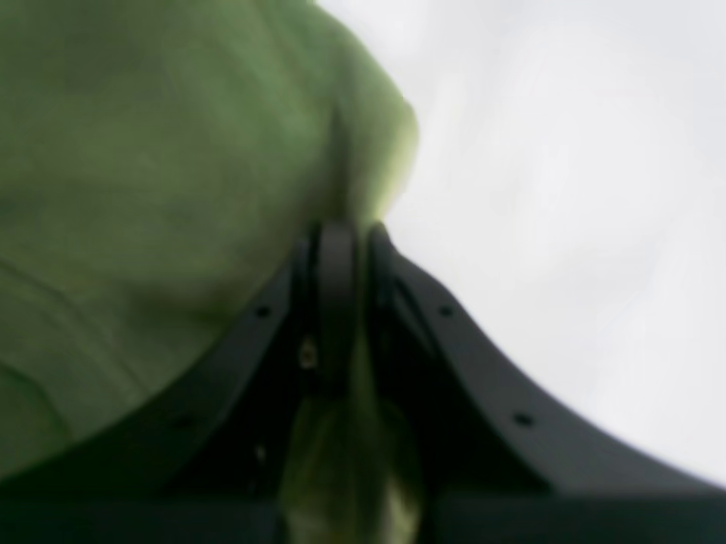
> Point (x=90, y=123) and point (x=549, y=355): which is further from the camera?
point (x=549, y=355)
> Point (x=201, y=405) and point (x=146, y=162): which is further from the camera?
point (x=146, y=162)
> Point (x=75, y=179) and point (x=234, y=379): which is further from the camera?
point (x=75, y=179)
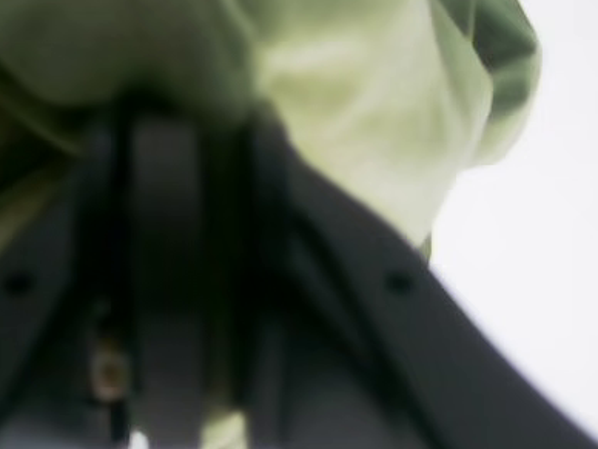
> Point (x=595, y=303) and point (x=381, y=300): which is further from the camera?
point (x=595, y=303)
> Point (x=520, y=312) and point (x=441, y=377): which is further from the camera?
point (x=520, y=312)
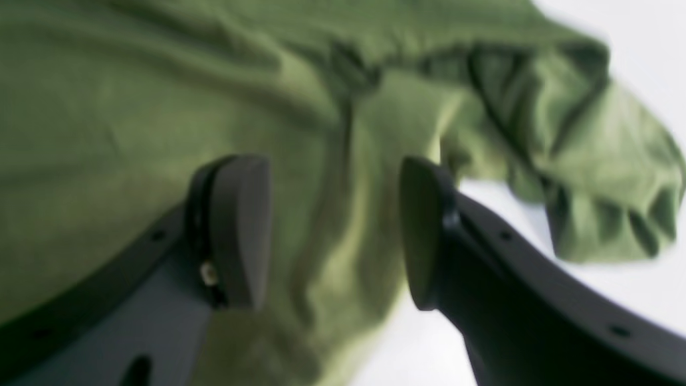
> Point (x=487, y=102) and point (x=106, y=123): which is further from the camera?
point (x=487, y=102)
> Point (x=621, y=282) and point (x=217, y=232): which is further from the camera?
point (x=621, y=282)
